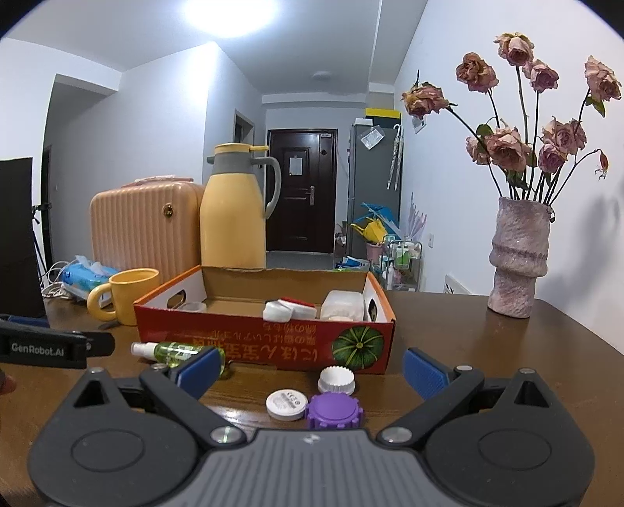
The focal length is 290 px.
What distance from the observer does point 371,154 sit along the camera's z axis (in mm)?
2815

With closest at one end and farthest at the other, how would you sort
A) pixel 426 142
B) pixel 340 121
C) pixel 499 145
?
pixel 499 145
pixel 426 142
pixel 340 121

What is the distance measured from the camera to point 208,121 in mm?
2522

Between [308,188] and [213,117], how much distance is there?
2210 millimetres

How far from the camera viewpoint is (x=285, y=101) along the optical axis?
4.041 meters

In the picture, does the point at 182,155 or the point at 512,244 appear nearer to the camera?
the point at 512,244

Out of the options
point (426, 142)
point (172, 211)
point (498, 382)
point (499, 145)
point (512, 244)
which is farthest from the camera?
point (426, 142)

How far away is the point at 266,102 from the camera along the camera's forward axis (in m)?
4.077

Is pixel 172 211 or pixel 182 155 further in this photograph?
pixel 182 155

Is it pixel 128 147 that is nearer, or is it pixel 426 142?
pixel 426 142

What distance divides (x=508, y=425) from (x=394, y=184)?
10.240 ft

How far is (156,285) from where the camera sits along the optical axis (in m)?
0.442

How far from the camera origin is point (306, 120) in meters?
4.277

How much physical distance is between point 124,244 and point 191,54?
119.41 inches

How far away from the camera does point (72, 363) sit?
5.20 inches

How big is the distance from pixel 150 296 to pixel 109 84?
372.9 centimetres

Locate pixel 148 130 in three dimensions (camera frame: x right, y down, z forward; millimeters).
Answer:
(-1800, -1645, 2479)

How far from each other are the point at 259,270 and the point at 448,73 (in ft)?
5.411

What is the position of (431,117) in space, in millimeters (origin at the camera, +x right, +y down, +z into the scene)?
(826, -1141, 1670)

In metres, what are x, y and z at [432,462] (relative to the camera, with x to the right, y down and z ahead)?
(0.023, 0.035, 0.045)

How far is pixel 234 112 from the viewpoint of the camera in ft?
10.220

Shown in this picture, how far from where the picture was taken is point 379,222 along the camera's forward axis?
8.638ft

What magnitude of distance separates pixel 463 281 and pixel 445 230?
0.416 meters
